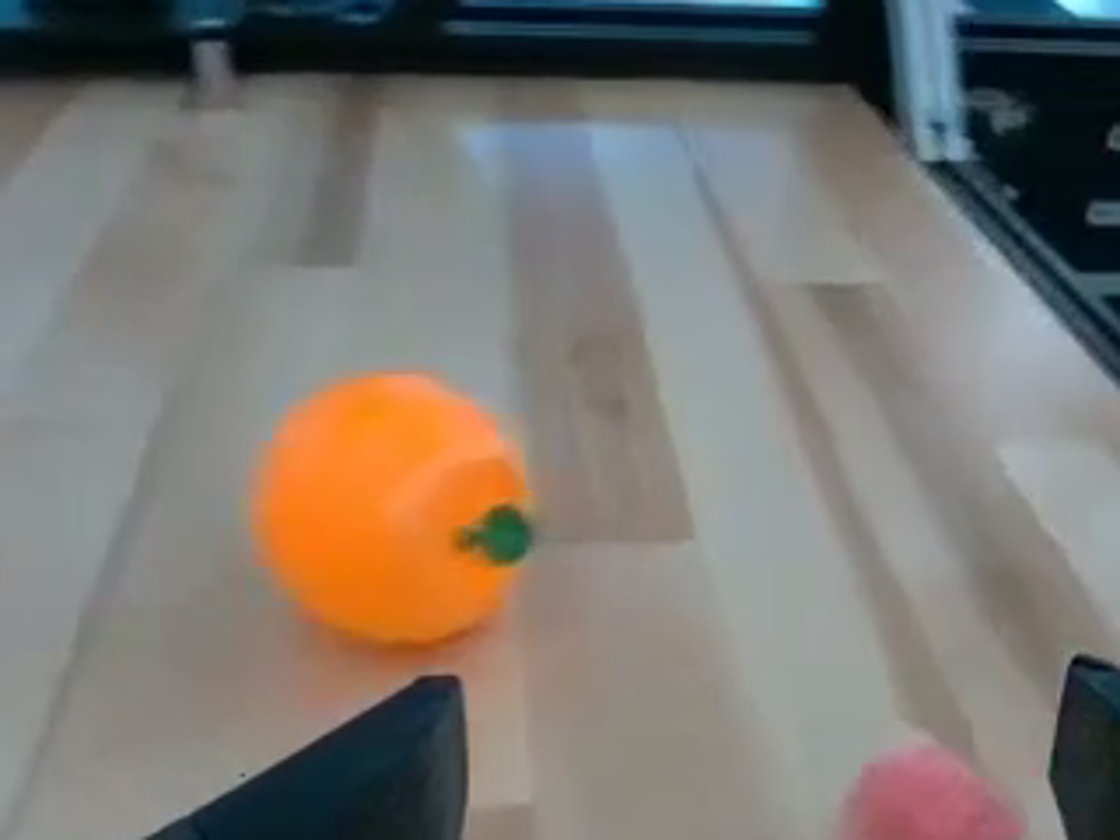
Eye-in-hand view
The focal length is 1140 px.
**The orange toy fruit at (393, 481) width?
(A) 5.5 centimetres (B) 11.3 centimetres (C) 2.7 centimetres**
A

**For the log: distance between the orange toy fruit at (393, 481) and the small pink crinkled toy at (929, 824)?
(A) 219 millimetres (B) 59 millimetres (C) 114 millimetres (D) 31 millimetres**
C

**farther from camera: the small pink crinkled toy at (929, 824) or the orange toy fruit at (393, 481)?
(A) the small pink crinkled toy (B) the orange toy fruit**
B

